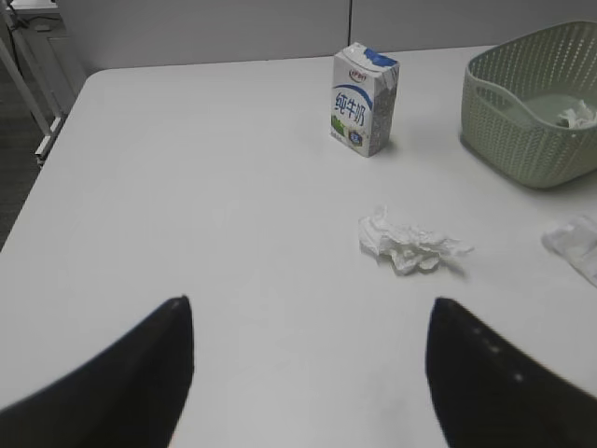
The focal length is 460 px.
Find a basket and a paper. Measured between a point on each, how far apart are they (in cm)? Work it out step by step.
Basket: at (520, 83), depth ≈ 56.5 cm
Paper: at (415, 249), depth ≈ 39.3 cm
Gap across the image ≈ 25.4 cm
Depth gap = 56.5 - 39.3 = 17.2 cm
Total distance = √(gap across the image² + depth gap²) = √(25.4² + 17.2²) = 30.7 cm
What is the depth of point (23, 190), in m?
1.54
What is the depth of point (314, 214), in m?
0.46
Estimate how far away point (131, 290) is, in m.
0.40
